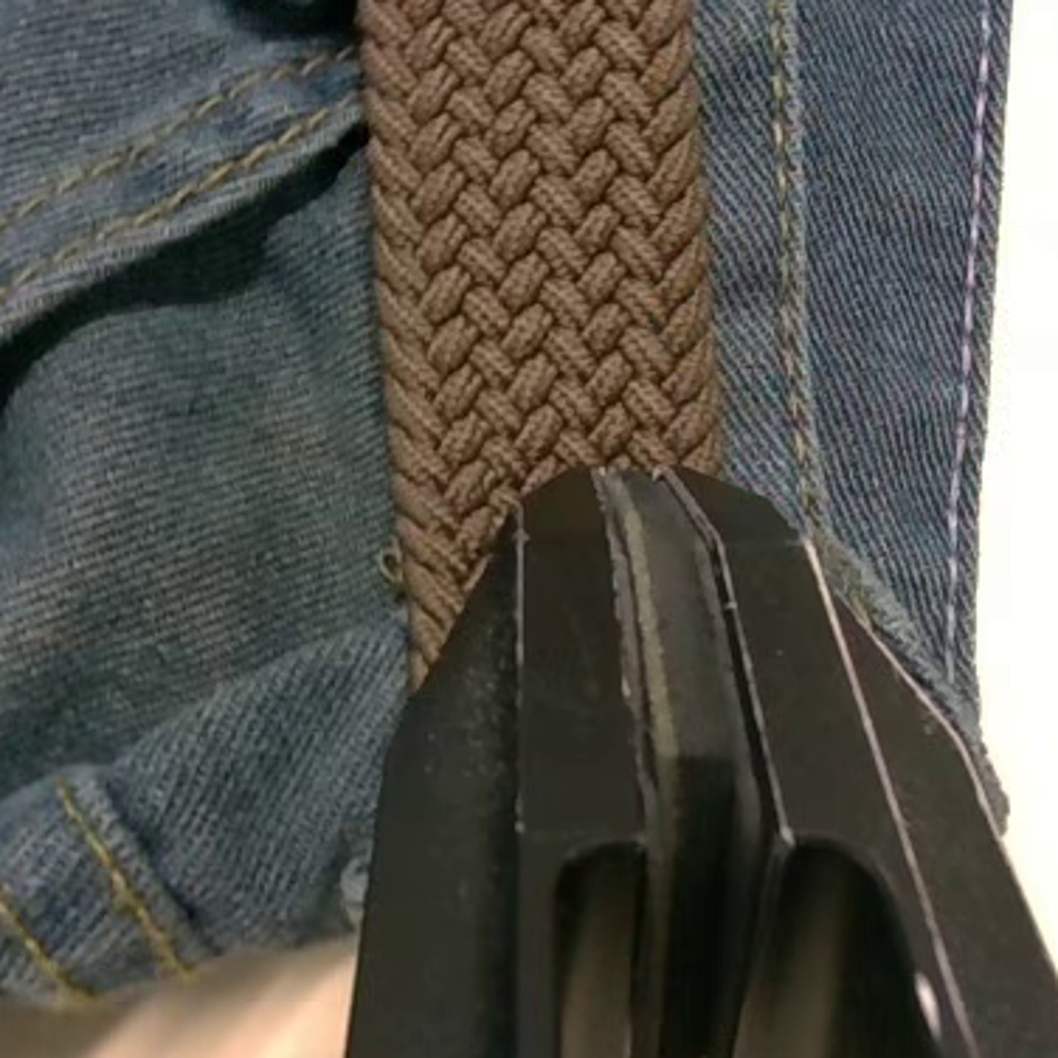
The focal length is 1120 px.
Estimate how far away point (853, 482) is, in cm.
10.3
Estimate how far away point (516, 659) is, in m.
0.065
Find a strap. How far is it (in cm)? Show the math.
Location: (536, 226)
Edge pixels: (381, 312), (710, 291)
Size in the image = √((710 − 381)² + (312 − 291)²) = 330 px
True size ≈ 2.9 cm
Distance = focal length × true size ÷ size in the image = 1120 × 2.9 ÷ 330 = 9.8 cm
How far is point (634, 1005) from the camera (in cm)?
6.3
